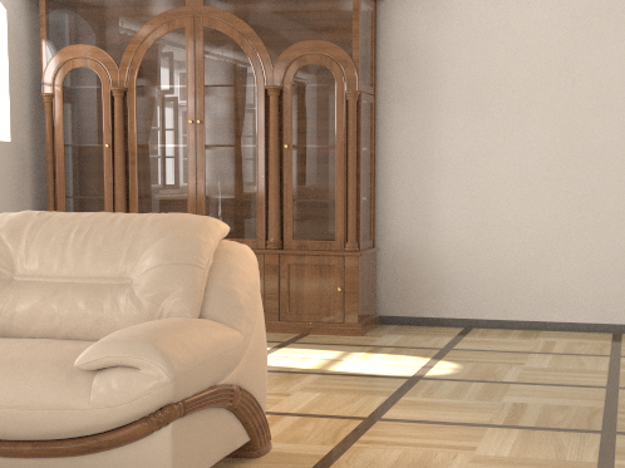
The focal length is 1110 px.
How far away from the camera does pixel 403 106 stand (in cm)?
768

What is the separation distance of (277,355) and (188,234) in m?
2.51

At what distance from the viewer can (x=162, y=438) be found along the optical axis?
3372mm

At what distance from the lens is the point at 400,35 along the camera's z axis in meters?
7.66

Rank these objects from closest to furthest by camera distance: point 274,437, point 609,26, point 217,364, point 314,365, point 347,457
1. point 217,364
2. point 347,457
3. point 274,437
4. point 314,365
5. point 609,26

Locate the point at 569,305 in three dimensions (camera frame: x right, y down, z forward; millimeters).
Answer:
(1737, 482, 7429)

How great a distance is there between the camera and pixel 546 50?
7394 mm

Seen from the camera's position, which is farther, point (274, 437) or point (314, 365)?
point (314, 365)

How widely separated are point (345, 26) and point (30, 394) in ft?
14.1

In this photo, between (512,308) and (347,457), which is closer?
(347,457)

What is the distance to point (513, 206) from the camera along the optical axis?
295 inches

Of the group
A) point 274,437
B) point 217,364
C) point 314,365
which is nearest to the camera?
point 217,364

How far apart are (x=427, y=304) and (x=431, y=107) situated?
4.44 feet

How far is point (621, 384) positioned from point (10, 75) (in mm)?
4526

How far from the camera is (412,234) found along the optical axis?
7.71m

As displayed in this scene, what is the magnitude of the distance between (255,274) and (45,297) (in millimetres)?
755

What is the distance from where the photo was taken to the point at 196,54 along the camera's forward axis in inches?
294

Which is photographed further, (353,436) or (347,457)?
(353,436)

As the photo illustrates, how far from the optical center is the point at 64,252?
4098 millimetres

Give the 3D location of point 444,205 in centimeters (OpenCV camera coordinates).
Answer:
(91, -20, 763)

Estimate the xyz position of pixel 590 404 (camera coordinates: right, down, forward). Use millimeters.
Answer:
(1281, 785, 5026)

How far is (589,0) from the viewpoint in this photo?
7302mm

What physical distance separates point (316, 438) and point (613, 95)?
3.89m
